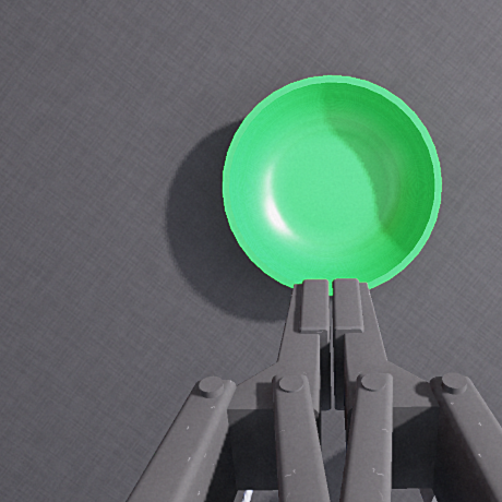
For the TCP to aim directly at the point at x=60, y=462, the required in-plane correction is 13.6 cm left and 14.5 cm down.
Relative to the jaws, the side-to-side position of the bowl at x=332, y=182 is 0.2 cm right.
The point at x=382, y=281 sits 11.5 cm from the gripper's fingertips.
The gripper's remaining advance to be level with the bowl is 13.8 cm.
